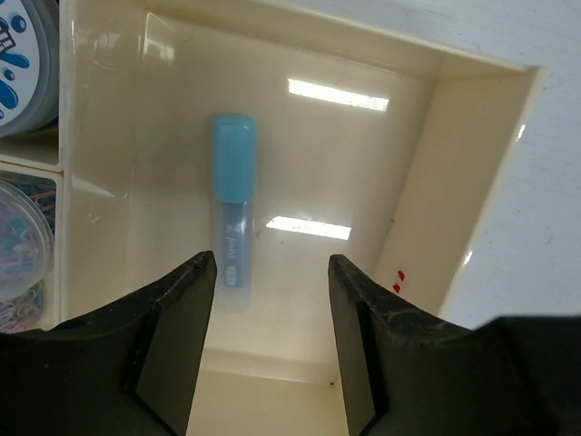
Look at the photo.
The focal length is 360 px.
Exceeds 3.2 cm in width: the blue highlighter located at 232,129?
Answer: no
